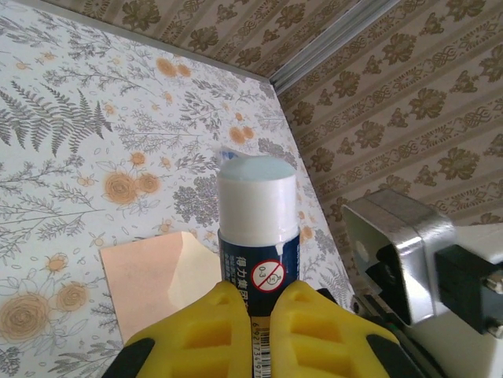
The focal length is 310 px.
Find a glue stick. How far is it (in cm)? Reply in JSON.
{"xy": [257, 188], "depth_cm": 7.5}
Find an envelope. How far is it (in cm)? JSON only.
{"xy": [159, 275], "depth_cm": 38.8}
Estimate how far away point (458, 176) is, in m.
0.612
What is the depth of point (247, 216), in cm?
7.7
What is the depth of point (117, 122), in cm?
43.8
